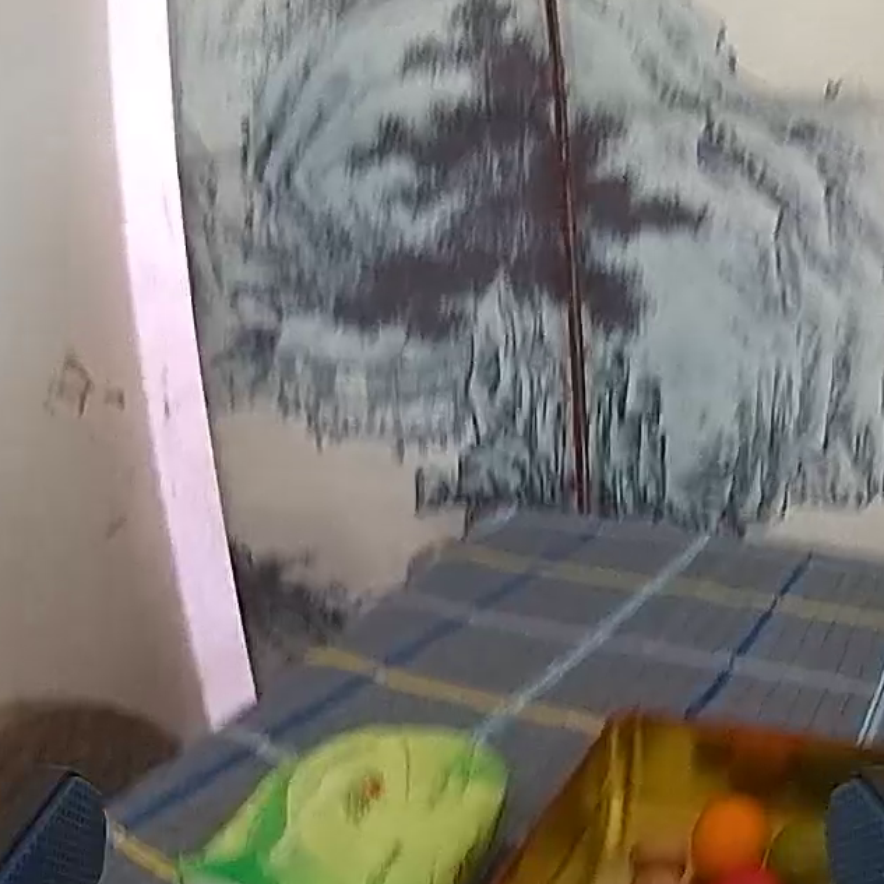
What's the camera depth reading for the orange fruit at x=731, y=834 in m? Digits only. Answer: 0.338
